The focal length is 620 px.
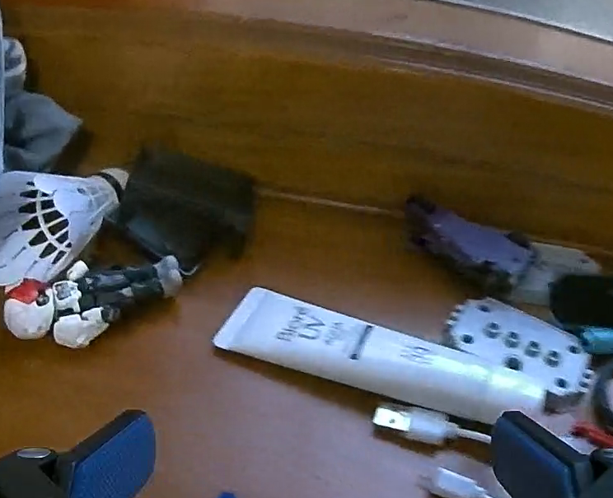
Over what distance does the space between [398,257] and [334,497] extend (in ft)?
0.45

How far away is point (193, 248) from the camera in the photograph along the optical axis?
27.8cm

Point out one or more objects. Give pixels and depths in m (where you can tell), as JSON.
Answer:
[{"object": "white tube", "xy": [371, 351], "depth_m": 0.237}, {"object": "shuttlecock", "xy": [49, 223], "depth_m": 0.242}, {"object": "white cable", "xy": [431, 426]}, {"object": "wooden desk", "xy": [312, 218], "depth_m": 0.323}]

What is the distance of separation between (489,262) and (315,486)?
13.8cm

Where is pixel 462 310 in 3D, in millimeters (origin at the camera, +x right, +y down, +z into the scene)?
(70, 28, 273)

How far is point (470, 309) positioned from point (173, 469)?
0.15 m

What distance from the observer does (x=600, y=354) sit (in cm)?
26.1

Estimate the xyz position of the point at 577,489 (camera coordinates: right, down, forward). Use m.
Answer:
(0.046, 0.041, 0.093)

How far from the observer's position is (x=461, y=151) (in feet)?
0.99

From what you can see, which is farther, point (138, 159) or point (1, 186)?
point (138, 159)

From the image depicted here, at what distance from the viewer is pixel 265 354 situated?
0.792 feet

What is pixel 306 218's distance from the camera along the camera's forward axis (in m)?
0.32

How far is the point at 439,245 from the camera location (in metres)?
0.30

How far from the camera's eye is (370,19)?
30.6cm

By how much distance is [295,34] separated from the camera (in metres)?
0.29

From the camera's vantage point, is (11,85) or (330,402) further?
(11,85)

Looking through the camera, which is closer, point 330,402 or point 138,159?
point 330,402

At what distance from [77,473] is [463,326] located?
0.642 ft
